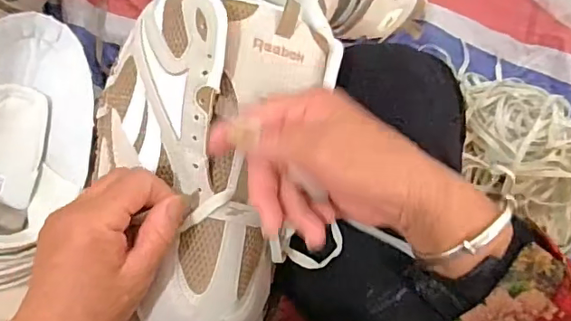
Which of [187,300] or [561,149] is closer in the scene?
[187,300]

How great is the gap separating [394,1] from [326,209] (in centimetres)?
41.8

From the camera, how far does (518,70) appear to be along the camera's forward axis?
0.79 metres

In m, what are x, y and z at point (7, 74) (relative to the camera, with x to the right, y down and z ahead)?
(-0.316, -0.098, 0.582)

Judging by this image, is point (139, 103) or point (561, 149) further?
point (561, 149)

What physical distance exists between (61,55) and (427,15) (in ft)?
1.67

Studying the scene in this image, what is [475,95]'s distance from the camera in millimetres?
730

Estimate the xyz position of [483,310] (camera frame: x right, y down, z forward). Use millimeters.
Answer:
(109, 83, 291)

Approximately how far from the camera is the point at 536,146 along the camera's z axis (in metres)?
0.66

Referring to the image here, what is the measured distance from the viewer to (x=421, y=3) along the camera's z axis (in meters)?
0.67

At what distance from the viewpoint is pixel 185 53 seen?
0.32 meters

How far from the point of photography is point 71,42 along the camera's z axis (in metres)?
0.59

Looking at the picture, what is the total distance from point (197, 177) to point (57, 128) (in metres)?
0.35

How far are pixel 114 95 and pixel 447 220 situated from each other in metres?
0.23

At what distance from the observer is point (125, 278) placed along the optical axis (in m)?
0.29

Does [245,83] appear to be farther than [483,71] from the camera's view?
No

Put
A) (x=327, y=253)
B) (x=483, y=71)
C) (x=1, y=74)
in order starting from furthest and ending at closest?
(x=483, y=71), (x=1, y=74), (x=327, y=253)

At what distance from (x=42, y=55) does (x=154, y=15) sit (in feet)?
1.06

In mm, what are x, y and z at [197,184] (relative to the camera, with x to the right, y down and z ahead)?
(-57, 15, 336)

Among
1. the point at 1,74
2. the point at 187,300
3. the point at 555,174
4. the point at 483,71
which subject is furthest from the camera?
the point at 483,71

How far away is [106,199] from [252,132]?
0.303 ft

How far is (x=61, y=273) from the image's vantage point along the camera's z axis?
28.3 cm

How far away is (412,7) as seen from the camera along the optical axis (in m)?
0.67
